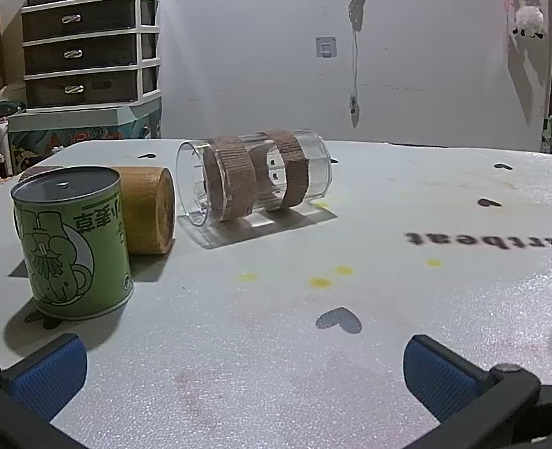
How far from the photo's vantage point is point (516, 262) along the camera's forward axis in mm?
370

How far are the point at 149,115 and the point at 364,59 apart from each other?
60.7 cm

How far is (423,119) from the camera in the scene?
1293mm

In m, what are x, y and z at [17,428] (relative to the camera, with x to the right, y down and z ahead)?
(-0.043, 0.035, 0.068)

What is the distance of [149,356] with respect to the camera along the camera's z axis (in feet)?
0.867

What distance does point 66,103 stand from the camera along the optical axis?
113.2 centimetres

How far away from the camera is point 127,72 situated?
1.106 metres

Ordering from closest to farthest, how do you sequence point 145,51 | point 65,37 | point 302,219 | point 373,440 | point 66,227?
point 373,440, point 66,227, point 302,219, point 65,37, point 145,51

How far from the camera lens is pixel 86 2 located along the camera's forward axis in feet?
3.400

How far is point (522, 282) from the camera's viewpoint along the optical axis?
33.7 centimetres

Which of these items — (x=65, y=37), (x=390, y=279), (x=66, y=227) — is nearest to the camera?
(x=66, y=227)

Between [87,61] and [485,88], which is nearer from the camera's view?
[87,61]

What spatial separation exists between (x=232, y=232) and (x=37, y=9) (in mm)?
1007

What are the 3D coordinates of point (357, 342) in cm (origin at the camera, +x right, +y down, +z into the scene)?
(4.9, 7.0, 27.9)

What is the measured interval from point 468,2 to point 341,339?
1.205 meters

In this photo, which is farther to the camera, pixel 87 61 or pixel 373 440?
pixel 87 61

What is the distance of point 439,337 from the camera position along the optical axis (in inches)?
11.03

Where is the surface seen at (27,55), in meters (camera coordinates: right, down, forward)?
(-0.652, -0.450, 1.096)

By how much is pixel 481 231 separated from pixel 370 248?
0.395 feet

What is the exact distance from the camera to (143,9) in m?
1.109

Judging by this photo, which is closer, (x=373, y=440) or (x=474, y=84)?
(x=373, y=440)

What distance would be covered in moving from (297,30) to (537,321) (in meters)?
1.126

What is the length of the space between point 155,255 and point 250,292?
0.317 ft
